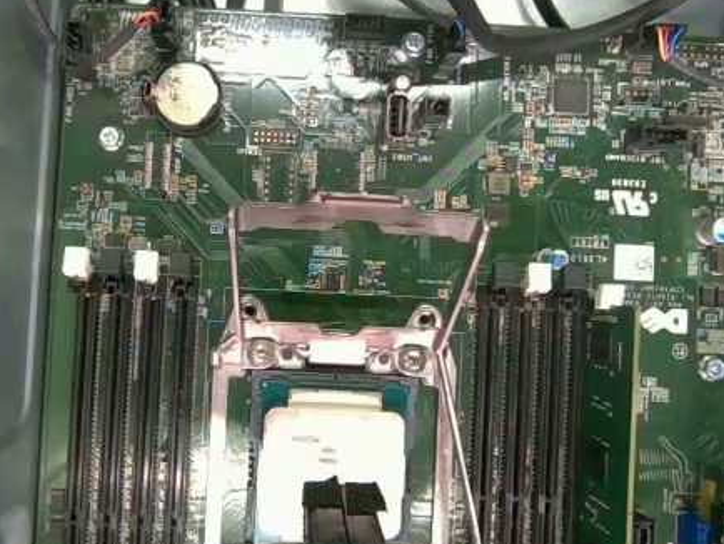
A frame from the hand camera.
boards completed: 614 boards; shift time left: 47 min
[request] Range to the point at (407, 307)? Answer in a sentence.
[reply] The camera is separated from the point at (407, 307) by 21.3 centimeters.
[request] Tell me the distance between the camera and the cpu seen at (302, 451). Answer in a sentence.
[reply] Judging by eye, the cpu seen at (302, 451) is 19.9 centimeters from the camera.
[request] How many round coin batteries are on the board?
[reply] There is one round coin battery.
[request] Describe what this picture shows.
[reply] A black-tipped gripper is over a processor on a green computer motherboard, with the metal retention frame swung open and memory slots on both sides.
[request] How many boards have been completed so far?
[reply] 614 boards
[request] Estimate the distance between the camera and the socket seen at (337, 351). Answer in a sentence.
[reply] The z-distance from the camera to the socket seen at (337, 351) is 20.4 centimeters.
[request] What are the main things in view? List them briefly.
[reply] Circuit board, processor, metal bracket, memory slots, memory stick, coin battery, cables, gripper tips
